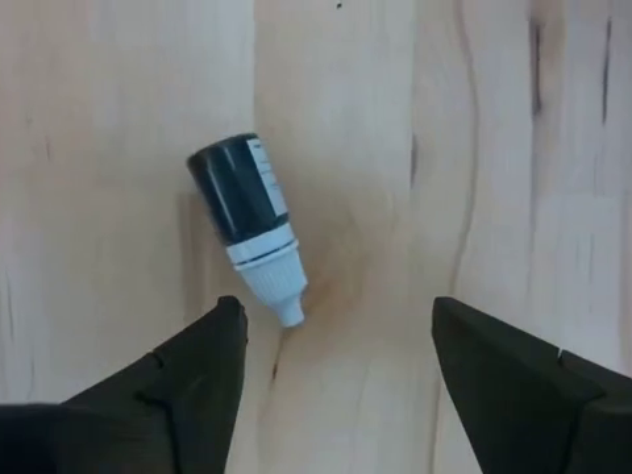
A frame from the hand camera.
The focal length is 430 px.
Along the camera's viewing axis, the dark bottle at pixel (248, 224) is 102 mm out.
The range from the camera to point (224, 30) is 115 mm.
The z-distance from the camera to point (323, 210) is 121 mm.
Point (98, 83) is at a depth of 112 mm.
